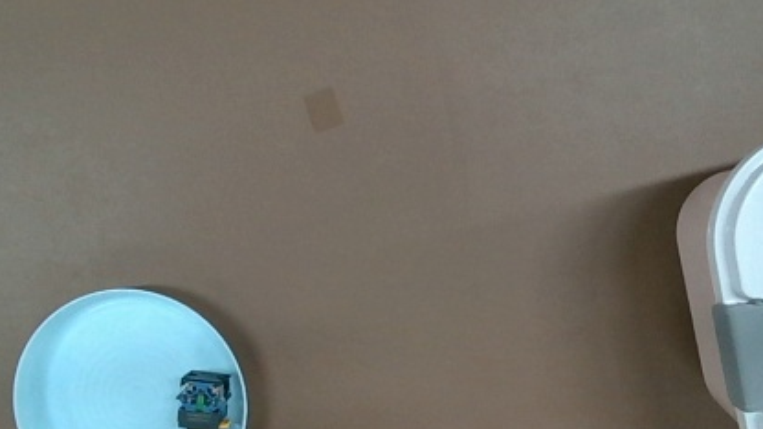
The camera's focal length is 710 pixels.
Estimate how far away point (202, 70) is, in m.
0.545
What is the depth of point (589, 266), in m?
0.557
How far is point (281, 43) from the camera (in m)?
0.541
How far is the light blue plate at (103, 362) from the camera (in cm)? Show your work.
True size: about 18.3 cm
Edges: (15, 403), (244, 403)
Size in pixels = 244 - 15 = 229 px
Depth = focal length * true size / size in pixels = 710 * 18.3 / 229 = 56.7 cm
